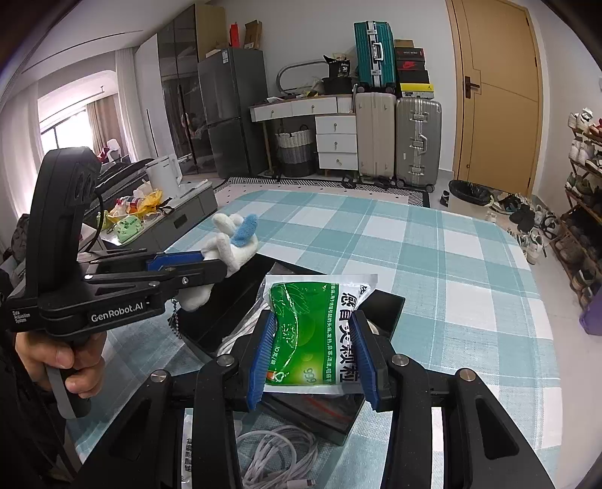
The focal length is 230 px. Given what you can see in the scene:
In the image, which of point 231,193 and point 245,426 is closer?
point 245,426

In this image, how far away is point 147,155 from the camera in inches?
101.93

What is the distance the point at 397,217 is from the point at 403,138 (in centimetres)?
139.4

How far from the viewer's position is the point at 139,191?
0.85m

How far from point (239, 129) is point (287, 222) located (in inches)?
78.48

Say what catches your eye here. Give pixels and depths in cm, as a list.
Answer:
- toy (229, 245): 17.7 cm
- tray (387, 305): 18.9 cm

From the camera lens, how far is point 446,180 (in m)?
1.80

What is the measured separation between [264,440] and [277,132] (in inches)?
94.68

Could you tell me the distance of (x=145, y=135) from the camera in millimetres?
2397

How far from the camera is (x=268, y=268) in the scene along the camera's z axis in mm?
240

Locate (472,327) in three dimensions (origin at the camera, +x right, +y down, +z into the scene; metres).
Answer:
(0.192, 0.080, 0.222)

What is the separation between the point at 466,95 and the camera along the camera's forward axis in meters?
1.29

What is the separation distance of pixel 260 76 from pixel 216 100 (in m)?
0.52

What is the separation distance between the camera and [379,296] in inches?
7.55

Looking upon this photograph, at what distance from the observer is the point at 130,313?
0.09m

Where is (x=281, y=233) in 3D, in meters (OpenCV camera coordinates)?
(-0.056, -0.049, 0.418)

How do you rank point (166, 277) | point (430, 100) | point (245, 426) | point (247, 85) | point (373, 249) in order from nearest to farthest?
point (166, 277) → point (245, 426) → point (373, 249) → point (430, 100) → point (247, 85)

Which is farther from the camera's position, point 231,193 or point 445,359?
point 231,193
